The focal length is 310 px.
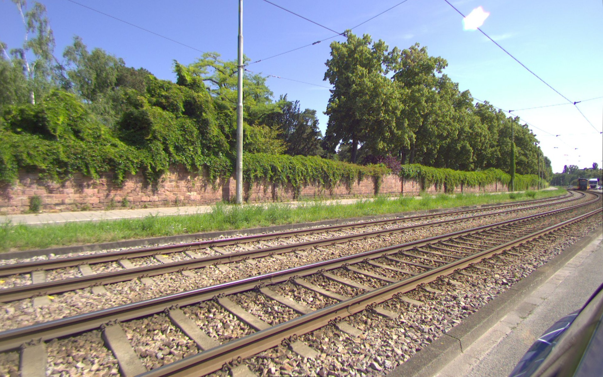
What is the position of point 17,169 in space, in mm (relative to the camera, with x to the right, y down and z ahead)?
(-9297, -483, 10343)

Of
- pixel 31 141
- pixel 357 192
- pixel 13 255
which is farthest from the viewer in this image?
pixel 357 192

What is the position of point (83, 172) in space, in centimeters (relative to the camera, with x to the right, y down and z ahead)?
(-802, -43, 1166)

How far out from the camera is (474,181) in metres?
40.5

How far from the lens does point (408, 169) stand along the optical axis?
27.8 m

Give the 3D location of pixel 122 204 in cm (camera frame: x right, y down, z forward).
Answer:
(-706, 76, 1254)

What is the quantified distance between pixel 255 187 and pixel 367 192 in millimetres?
10609

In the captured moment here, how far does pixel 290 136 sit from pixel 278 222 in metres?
20.7

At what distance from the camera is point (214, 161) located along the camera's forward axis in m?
15.1

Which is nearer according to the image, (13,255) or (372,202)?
(13,255)

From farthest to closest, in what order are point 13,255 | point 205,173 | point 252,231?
point 205,173
point 252,231
point 13,255

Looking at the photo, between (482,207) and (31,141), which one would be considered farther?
(482,207)

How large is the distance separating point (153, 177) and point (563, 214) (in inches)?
800

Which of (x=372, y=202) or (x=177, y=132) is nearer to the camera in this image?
(x=177, y=132)

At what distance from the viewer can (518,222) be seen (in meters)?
12.4

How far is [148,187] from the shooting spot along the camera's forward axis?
43.5 ft

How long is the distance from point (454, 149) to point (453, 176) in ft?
37.9

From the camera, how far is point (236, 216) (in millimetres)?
9709

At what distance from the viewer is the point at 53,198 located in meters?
11.0

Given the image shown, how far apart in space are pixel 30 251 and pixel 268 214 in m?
5.81

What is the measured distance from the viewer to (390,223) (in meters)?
11.7

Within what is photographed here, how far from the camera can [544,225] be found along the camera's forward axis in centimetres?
1151

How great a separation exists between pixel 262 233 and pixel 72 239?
4178 mm
